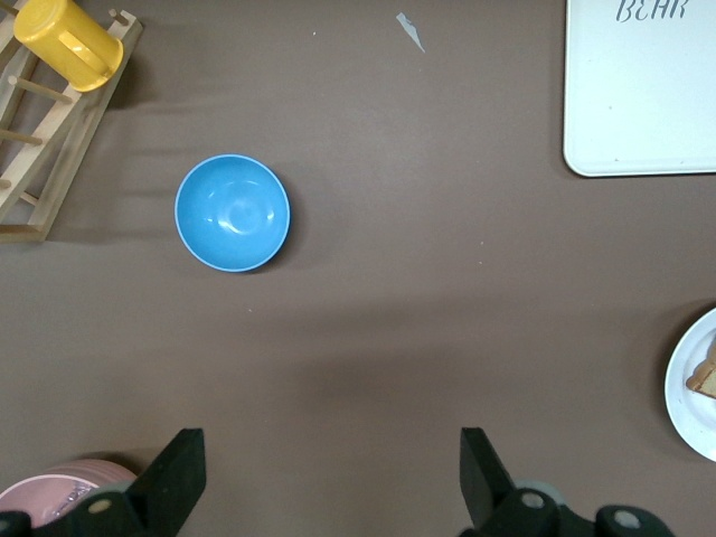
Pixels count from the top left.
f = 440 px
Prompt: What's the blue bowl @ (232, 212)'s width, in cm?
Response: About 13 centimeters

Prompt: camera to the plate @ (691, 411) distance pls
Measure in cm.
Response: About 55 centimeters

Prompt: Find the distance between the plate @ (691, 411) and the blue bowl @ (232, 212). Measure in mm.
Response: About 634 millimeters

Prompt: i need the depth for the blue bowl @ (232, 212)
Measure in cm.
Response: About 54 centimeters

